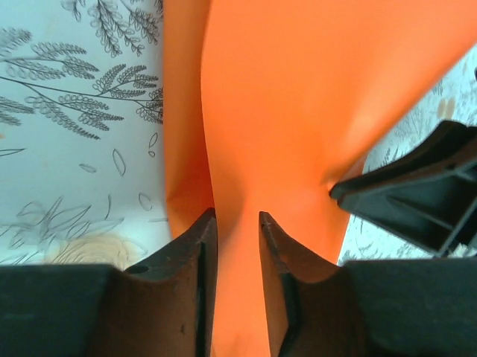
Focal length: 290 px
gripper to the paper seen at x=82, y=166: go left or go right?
Looks like left.
